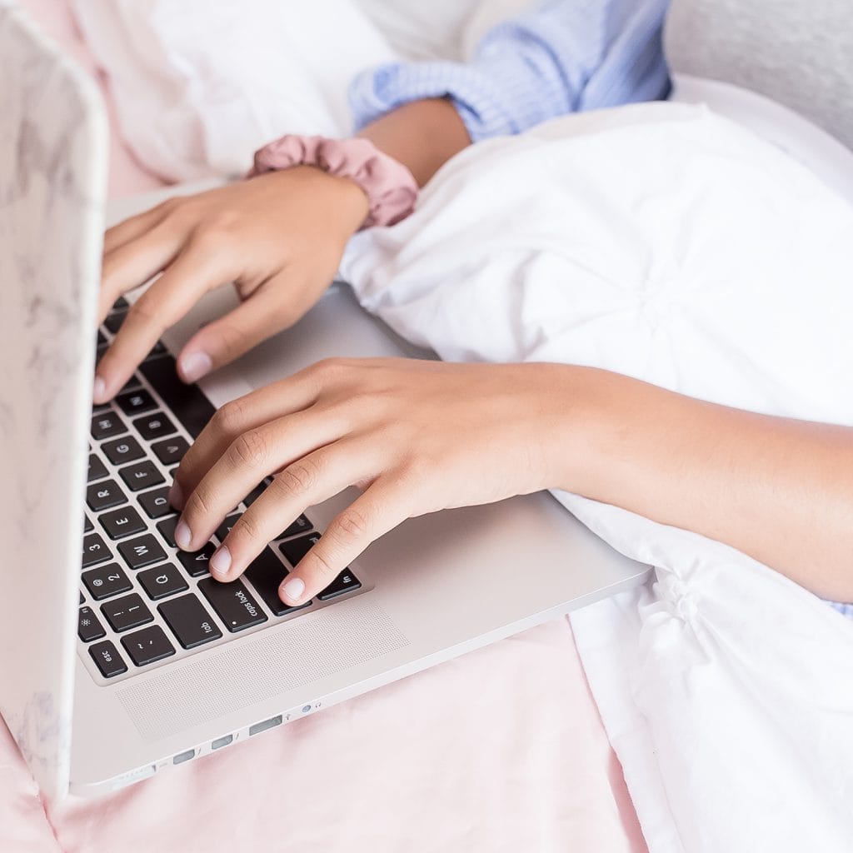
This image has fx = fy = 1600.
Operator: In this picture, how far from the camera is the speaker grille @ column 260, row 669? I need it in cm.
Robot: 63.3
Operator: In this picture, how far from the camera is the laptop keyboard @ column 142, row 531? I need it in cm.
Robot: 69.1
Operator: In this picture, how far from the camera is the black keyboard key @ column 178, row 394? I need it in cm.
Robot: 78.6
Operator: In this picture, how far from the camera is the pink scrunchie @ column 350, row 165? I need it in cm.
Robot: 87.9
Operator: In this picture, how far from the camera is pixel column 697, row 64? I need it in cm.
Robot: 101.2
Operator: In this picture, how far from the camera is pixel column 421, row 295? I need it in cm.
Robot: 80.6
